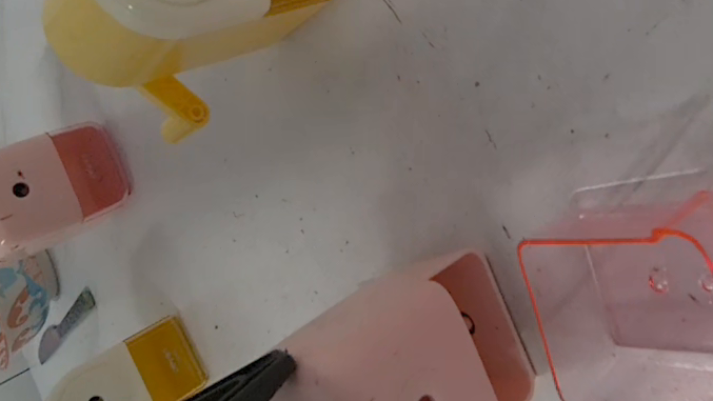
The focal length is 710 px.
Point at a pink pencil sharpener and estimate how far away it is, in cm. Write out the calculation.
Location: (42, 183)
Opposite edges: (21, 141), (61, 239)
Apparent size = sqrt((61 - 21)**2 + (239 - 141)**2) = 106 px
Physical size ~ 5.8 cm
Depth = focal length * physical size / apparent size = 710 * 5.8 / 106 = 38.8 cm
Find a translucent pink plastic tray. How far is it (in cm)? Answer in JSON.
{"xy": [646, 275], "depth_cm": 21.5}
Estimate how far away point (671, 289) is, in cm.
21.0
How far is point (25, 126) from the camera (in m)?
0.549
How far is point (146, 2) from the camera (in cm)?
21.3
